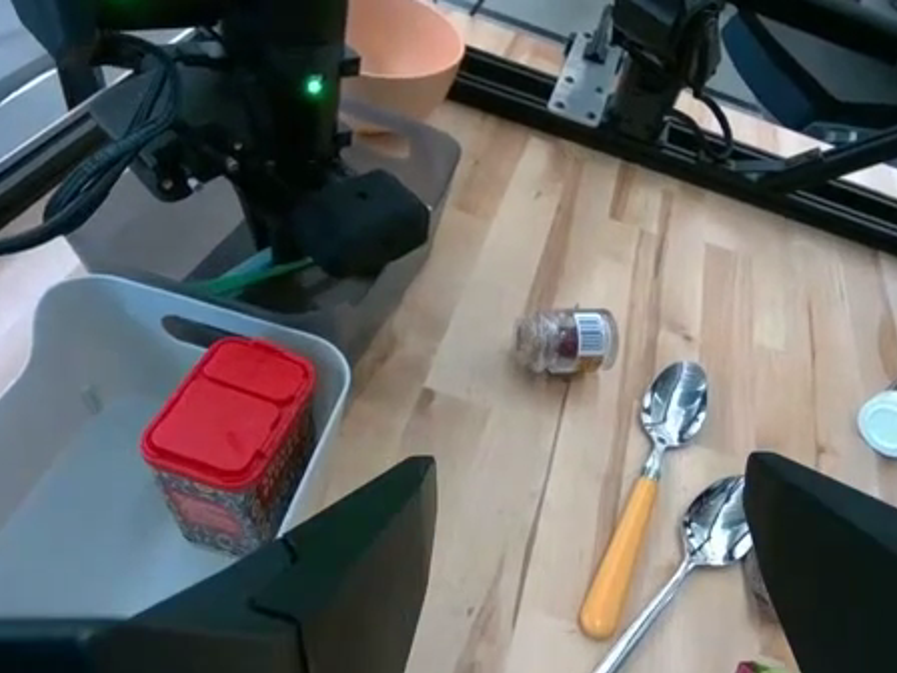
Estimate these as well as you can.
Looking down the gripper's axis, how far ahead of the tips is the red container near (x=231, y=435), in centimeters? 13.1 cm
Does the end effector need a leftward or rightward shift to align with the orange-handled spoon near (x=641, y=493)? right
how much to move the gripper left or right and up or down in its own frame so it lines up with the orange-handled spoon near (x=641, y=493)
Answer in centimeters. right by 5.1 cm, down by 14.2 cm
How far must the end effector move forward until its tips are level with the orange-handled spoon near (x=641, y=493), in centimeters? 23.2 cm
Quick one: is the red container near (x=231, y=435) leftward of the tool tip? yes
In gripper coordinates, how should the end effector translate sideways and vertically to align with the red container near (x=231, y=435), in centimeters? left by 12.9 cm, down by 5.6 cm
